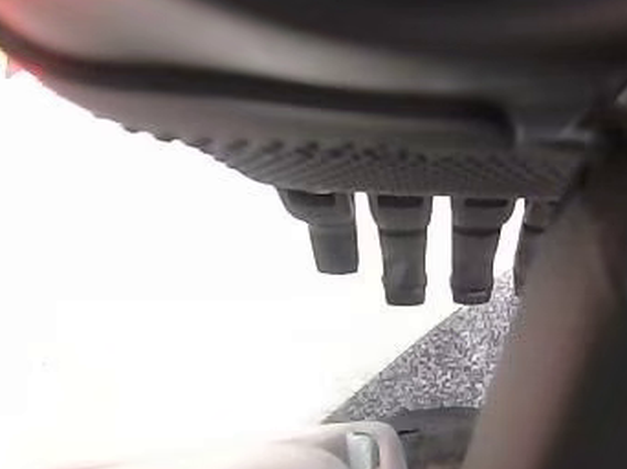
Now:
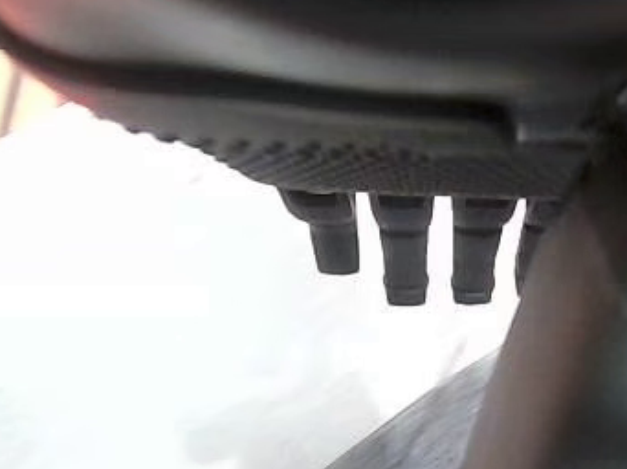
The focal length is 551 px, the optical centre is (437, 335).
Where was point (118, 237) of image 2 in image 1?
hidden
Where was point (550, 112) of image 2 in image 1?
on the gripper
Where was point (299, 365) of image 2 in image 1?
hidden
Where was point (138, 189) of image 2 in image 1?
hidden
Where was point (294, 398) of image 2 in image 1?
hidden
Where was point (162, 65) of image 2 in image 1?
on the gripper
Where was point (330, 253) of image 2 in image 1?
on the gripper
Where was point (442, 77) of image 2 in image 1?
on the gripper
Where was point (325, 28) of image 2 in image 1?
on the gripper
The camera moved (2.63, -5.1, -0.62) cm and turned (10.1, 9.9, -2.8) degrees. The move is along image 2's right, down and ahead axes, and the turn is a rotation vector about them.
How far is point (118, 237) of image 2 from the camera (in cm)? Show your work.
Match in image 1: hidden, so can't triangulate
Depth by eye: about 55.5 cm
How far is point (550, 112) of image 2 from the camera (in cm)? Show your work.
Match in image 1: it moves with the camera, so can't triangulate
Depth by eye: about 5.7 cm
